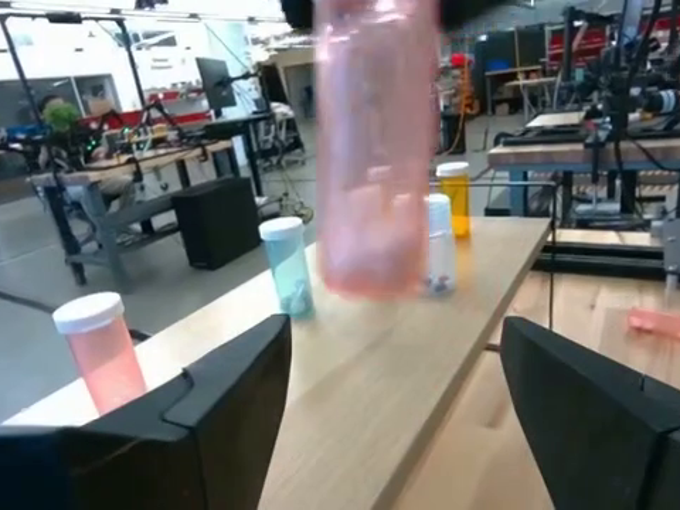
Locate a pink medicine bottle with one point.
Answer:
(369,156)

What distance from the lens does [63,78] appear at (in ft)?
15.063

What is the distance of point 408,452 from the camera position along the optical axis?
6.98 inches

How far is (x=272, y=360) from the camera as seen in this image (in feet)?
0.288

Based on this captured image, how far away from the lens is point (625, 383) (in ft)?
0.227

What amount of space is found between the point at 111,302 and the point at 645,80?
1620 mm

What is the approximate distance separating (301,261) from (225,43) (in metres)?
5.449

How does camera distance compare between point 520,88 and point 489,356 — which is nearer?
point 489,356

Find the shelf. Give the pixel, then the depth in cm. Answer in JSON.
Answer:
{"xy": [376, 383], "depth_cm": 22.1}

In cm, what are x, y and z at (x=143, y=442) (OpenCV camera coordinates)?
(-2.0, 1.9, 4.7)

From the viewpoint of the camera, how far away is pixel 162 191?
384.5 cm

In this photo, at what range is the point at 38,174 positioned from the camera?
11.314 feet

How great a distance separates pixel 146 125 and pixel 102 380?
3.764m

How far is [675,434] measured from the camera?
0.181 ft

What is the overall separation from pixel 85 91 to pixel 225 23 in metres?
1.603

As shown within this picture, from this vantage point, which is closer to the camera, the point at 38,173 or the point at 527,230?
the point at 527,230

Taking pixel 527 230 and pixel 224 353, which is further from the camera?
pixel 527 230

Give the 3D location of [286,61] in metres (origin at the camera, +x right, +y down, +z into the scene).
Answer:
(-0.606, -2.225, 5.325)

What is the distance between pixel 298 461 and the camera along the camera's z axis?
0.595 ft
